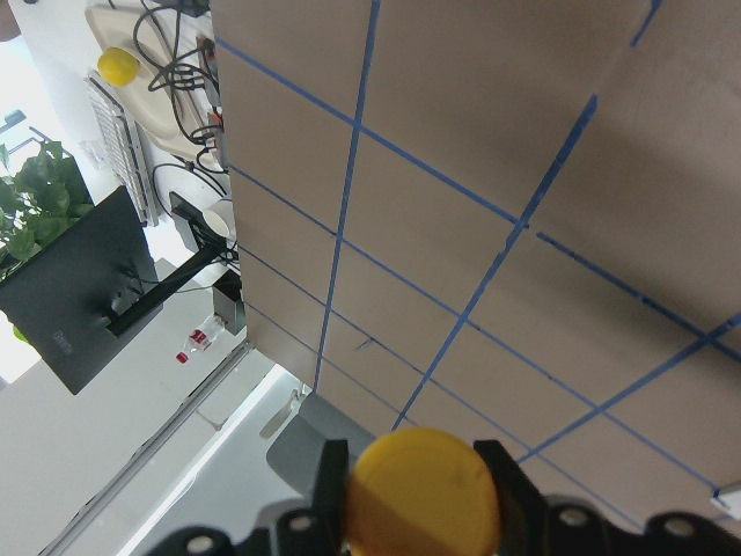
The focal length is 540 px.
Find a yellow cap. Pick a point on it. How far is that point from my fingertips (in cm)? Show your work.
Where the fingertips would meet: at (412, 472), depth ≈ 16.0 cm
Yellow cap: at (420, 498), depth ≈ 13.2 cm
Forward = object depth - fingertip depth = 13.2 - 16.0 = -2.8 cm
Right of the fingertips ≈ 0.0 cm
Down from the fingertips ≈ -0.3 cm
Total distance = sqrt(forward^2 + right^2 + down^2) = sqrt((-2.8)^2 + 0.0^2 + (-0.3)^2) = 2.8 cm
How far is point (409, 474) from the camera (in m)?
0.135
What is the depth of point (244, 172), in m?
0.919
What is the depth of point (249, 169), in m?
0.906
